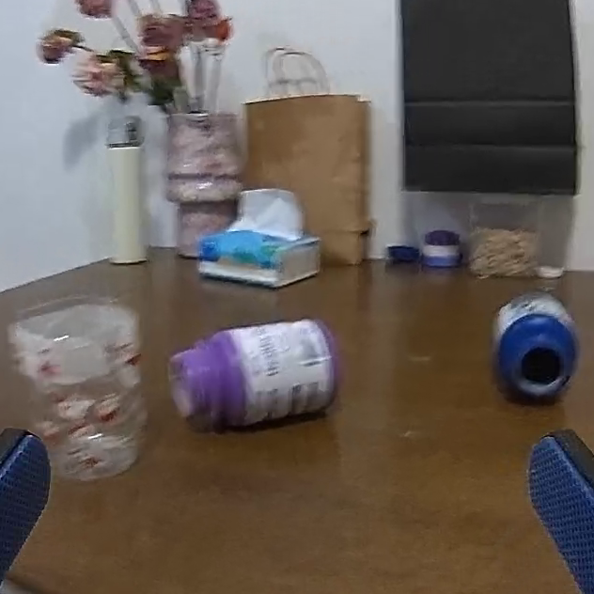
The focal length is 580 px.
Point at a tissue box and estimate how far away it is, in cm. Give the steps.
Pixel: (270, 262)
Opposite edges: (200, 256), (320, 263)
Apparent size = √((320 − 200)² + (263 − 256)²) = 120 px
Actual size ≈ 16.8 cm
Depth = focal length × actual size ÷ apparent size = 580 × 16.8 ÷ 120 = 81.2 cm
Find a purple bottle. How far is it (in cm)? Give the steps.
Pixel: (243, 377)
Opposite edges: (248, 327), (261, 422)
Apparent size = √((261 − 248)² + (422 − 327)²) = 96 px
Actual size ≈ 6.1 cm
Depth = focal length × actual size ÷ apparent size = 580 × 6.1 ÷ 96 = 36.9 cm
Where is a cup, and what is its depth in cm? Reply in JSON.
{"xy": [76, 351], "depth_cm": 27.9}
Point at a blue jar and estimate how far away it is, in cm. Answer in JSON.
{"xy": [536, 347], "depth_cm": 37.8}
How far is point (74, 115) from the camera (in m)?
1.138
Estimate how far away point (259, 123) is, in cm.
94.9
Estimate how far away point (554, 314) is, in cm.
40.0
